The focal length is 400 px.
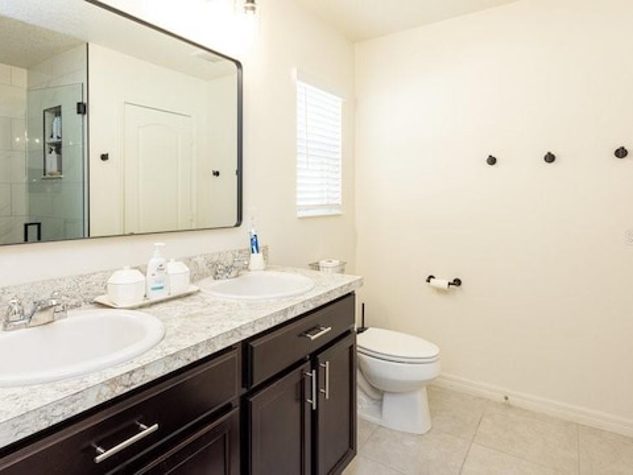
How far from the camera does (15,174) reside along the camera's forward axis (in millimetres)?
1078

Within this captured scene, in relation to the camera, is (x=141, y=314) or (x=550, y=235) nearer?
(x=141, y=314)

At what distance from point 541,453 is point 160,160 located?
223 centimetres

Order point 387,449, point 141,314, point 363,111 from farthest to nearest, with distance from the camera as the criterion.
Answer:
1. point 363,111
2. point 387,449
3. point 141,314

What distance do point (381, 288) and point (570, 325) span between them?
109 centimetres

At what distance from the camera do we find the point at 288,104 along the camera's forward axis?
219cm

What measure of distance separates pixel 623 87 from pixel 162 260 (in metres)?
2.37

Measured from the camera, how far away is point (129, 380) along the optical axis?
0.76 metres

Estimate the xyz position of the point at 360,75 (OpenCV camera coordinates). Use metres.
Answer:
(0.31, -1.15, 2.87)

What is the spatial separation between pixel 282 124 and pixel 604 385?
7.31 feet

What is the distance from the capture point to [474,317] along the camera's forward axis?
2585 millimetres

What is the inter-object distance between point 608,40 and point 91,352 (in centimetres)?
273

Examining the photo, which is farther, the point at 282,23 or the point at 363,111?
the point at 363,111

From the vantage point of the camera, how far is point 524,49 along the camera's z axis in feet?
7.74

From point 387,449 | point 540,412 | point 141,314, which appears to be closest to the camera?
point 141,314

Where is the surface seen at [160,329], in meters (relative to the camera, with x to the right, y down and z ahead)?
(-0.39, 0.23, 0.97)

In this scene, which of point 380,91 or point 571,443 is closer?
point 571,443

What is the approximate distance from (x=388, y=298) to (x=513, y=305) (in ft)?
2.52

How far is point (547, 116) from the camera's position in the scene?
231cm

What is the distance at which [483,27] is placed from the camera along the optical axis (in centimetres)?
246

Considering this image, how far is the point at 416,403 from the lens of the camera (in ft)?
7.15

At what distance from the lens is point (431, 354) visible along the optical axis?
210cm

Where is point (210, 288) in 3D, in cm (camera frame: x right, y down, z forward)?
(-42, 20, 152)
